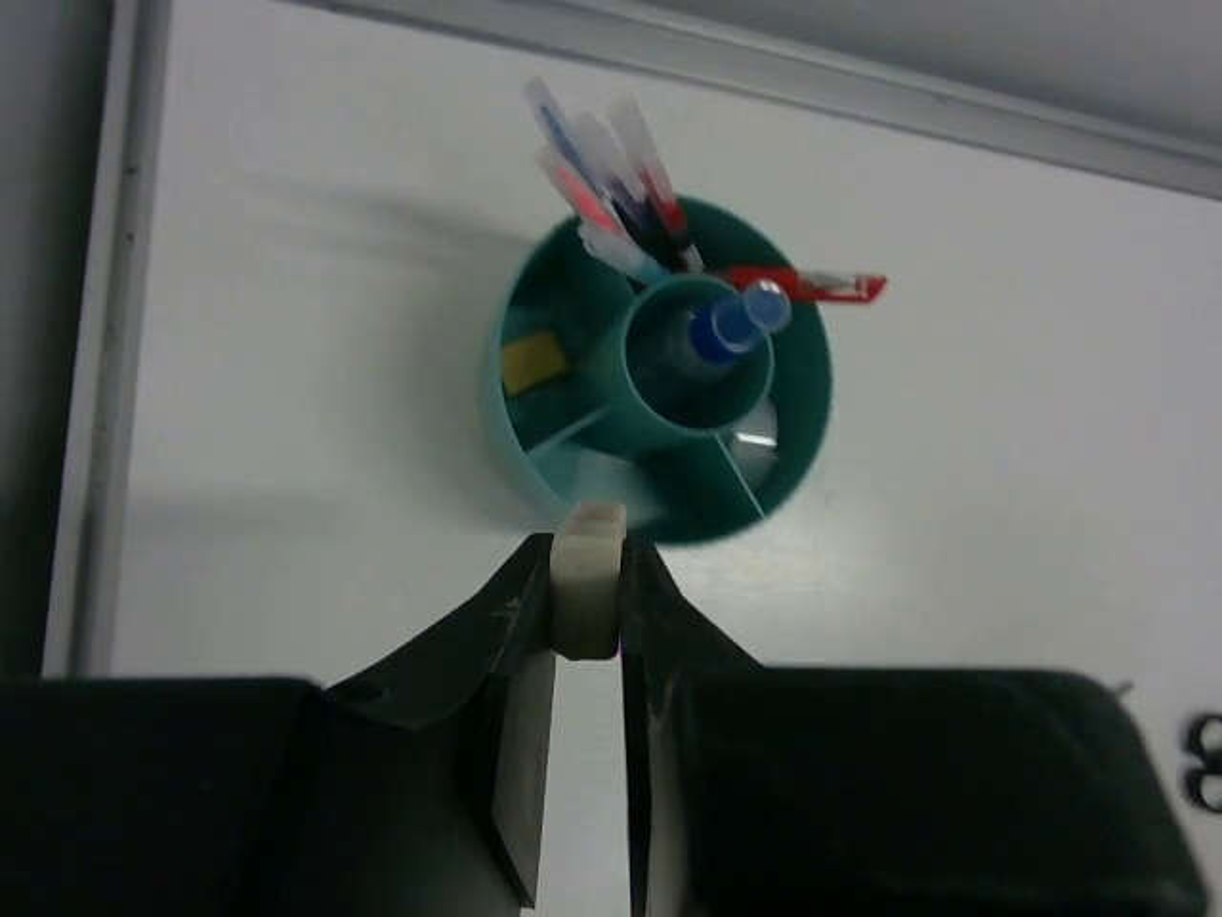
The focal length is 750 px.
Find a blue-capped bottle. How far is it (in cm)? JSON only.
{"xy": [694, 348], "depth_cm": 28.4}
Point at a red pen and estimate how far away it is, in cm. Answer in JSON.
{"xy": [804, 285], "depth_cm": 31.8}
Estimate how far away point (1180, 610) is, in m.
0.493
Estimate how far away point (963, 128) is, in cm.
49.4
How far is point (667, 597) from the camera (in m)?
0.107
